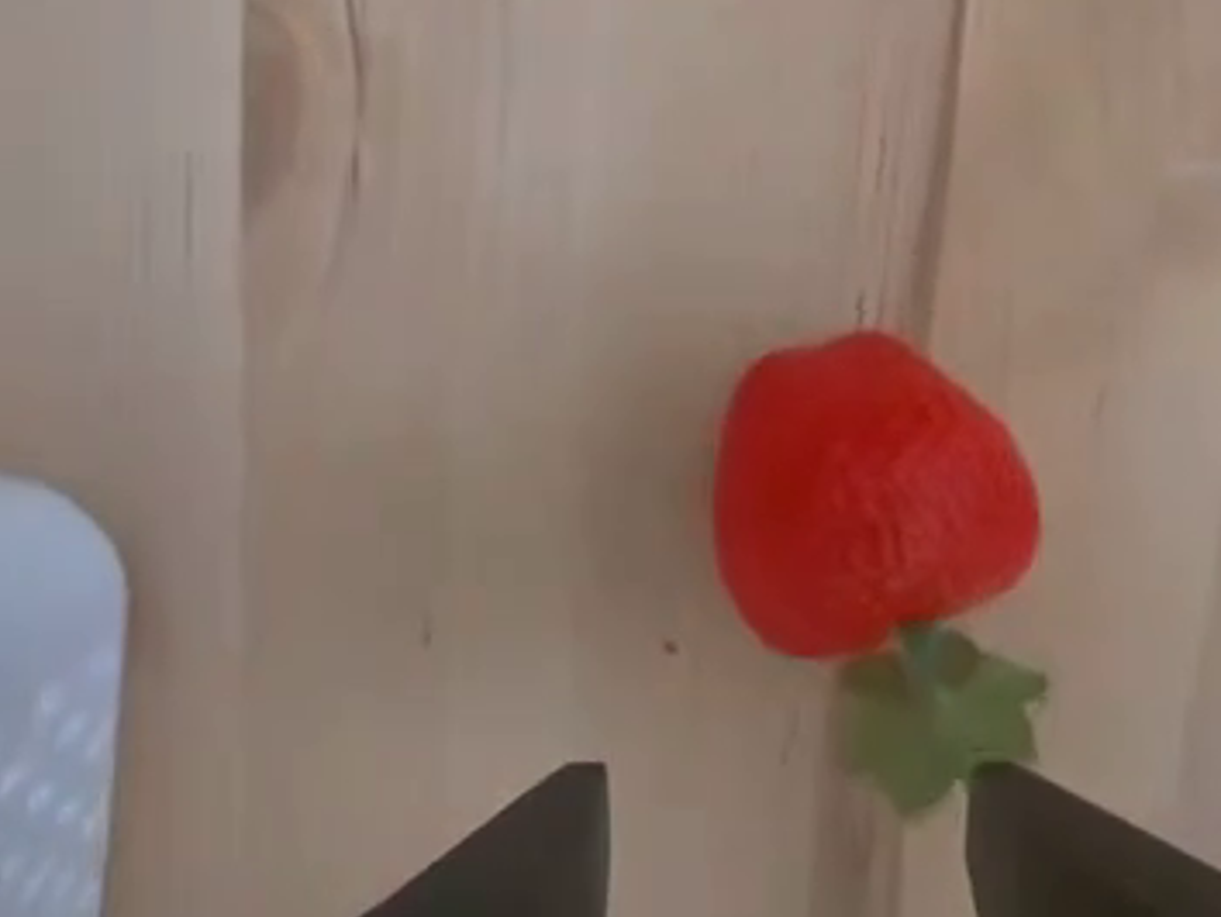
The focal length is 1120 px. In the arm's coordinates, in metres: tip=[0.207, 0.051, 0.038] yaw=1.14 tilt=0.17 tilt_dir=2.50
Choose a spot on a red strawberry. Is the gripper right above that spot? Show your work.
Red strawberry: pixel (874, 498)
Going straight down, the gripper lands at: (761, 667)
Gap right in the image ≈ 0.011 m
Gap up in the image ≈ 0.026 m
Image right, in the arm's axes = (cos(yaw), sin(yaw)) = (cos(1.14), sin(1.14)) = (0.418, 0.909)
Image up, in the arm's axes = (-sin(yaw), cos(yaw)) = (-0.909, 0.418)
Move = gap right * image right + gap up * image up = 0.011 * (0.418, 0.909) + 0.026 * (-0.909, 0.418) = (-0.019, 0.021) m
New position = tip + move = (0.207, 0.051) + (-0.019, 0.021) = (0.188, 0.072) m
Length of the move = sqrt((-0.019)^2 + 0.021^2) = 0.028 m
Lined up (within 0.02 m)? 0.028 >= 0.02, so no
